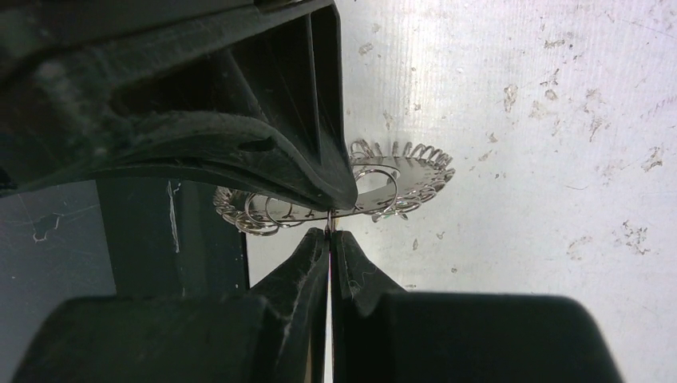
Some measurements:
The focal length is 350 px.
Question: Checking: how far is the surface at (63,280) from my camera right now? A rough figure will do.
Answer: 0.35 meters.

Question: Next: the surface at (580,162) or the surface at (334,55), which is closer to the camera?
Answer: The surface at (334,55).

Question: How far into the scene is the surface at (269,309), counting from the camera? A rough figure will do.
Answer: 0.04 meters.

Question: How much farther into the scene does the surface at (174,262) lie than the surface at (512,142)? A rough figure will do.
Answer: 0.04 meters.

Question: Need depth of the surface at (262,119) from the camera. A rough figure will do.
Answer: 0.07 meters.

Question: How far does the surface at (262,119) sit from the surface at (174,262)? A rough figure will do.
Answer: 0.31 meters.

